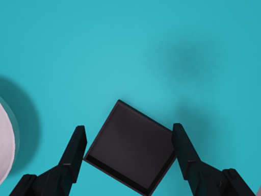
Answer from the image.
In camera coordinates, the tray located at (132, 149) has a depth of 26.0 centimetres.
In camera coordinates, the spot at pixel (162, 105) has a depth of 25.3 centimetres.
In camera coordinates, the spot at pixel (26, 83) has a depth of 26.1 centimetres.
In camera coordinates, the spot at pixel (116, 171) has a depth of 26.3 centimetres.
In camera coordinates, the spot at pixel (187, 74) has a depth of 24.6 centimetres.
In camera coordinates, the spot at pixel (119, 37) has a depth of 24.5 centimetres.
